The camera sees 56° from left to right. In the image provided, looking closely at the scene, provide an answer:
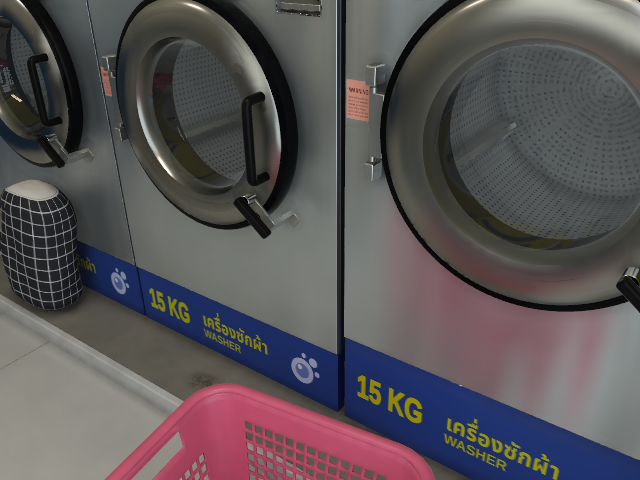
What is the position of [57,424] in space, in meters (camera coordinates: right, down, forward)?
(-0.698, 0.491, 1.593)

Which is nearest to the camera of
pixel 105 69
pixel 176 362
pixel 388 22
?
pixel 388 22

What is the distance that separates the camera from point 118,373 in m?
1.693

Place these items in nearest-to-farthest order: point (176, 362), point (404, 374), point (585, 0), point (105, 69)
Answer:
point (585, 0)
point (404, 374)
point (105, 69)
point (176, 362)

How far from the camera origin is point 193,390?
1.614 metres

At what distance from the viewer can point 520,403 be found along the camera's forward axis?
1.175m

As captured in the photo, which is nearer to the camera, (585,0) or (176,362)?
(585,0)

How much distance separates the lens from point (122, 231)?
5.883 ft

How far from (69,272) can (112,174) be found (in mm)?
409

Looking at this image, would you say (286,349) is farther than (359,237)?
Yes

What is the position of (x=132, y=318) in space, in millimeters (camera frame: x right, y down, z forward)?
(-599, 251, 1913)

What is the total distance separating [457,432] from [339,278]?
42.4 centimetres

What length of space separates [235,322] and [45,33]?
0.910 m

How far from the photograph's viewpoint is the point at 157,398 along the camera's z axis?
5.287ft

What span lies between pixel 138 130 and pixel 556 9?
1.010 metres

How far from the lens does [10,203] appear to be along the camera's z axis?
1.834 m

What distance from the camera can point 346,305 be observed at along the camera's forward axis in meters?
1.354

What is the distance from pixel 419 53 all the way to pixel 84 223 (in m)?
1.337

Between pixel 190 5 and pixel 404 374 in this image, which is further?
pixel 404 374

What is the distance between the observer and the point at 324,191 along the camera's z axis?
1260 millimetres

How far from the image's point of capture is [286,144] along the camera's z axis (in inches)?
48.23

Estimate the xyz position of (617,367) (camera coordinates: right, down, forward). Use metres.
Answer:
(0.509, 0.218, 1.025)

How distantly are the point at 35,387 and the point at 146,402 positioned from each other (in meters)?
0.343
